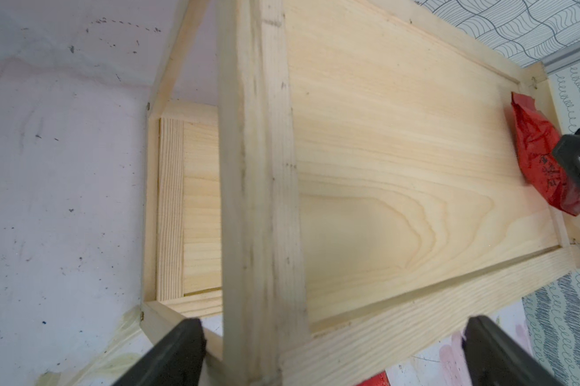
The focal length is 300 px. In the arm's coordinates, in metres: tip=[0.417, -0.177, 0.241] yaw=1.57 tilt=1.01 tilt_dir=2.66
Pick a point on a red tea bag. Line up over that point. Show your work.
Red tea bag: at (539, 136)
Spot straight below the gripper: (321, 332)
Error right in the image ≈ 0.189 m
Error up in the image ≈ 0.117 m
Image right, in the arm's axes = (cos(yaw), sin(yaw)) = (cos(1.57), sin(1.57)) = (0.001, 1.000)
Image up, in the arm's axes = (-sin(yaw), cos(yaw)) = (-1.000, 0.001)
Move = error right · image right + error up · image up = 0.189 · (0.001, 1.000) + 0.117 · (-1.000, 0.001) = (-0.117, 0.189) m
New position = tip + move = (0.417, -0.177) + (-0.117, 0.189) = (0.300, 0.012) m
Distance to move = √((-0.117)² + 0.189²) = 0.222 m
Already lined up (within 0.02 m)? 0.222 ≥ 0.02, so no
